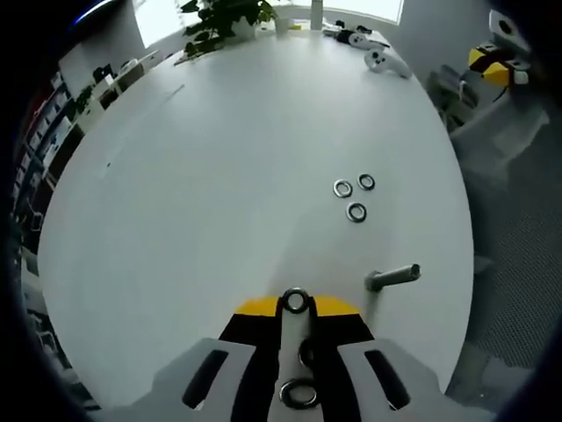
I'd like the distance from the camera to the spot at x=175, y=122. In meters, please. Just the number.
0.236
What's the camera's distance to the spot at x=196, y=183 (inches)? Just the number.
7.1
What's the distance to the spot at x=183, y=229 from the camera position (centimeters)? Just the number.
16.0
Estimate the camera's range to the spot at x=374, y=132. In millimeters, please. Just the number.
211
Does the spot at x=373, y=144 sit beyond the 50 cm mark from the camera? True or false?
false
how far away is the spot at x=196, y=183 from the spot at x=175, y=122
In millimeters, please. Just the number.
160
